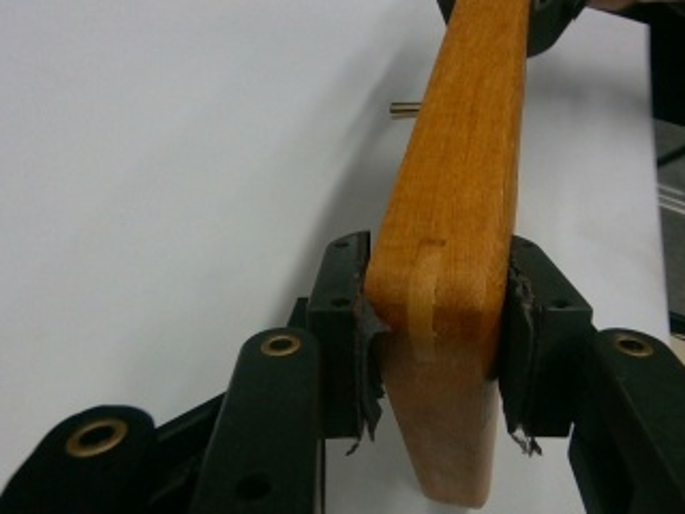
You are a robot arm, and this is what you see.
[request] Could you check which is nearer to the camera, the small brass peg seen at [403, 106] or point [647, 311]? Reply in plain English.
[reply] Point [647, 311], it seems.
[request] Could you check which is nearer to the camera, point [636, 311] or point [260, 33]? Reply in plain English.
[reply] Point [636, 311], it seems.
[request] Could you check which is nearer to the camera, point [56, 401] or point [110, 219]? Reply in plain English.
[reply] Point [56, 401], it seems.
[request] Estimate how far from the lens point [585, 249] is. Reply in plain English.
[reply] It's about 23.1 cm away.
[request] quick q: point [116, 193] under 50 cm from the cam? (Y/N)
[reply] Y
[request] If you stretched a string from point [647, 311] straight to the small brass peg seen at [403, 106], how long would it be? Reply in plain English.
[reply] Around 18.3 cm, point to point.
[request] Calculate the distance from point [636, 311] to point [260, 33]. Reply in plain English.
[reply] Straight line: 30.2 cm.
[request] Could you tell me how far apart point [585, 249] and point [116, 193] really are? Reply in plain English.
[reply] The distance is about 23.8 cm.
